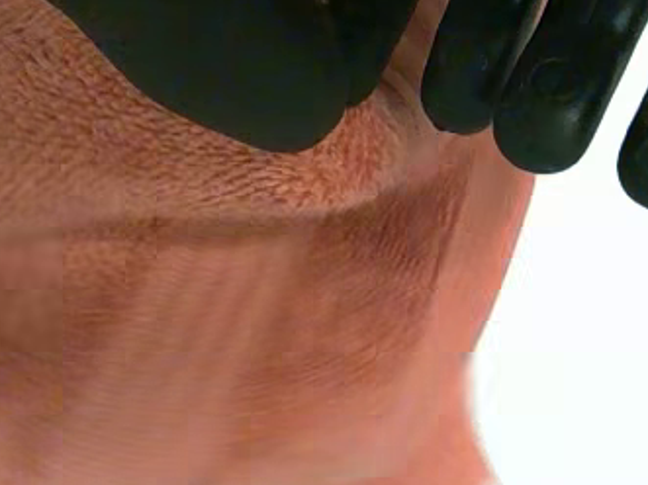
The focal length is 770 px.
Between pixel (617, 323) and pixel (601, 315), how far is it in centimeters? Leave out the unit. 1.8
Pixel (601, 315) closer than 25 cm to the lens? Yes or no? no
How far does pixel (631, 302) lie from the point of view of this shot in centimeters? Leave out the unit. 49.6
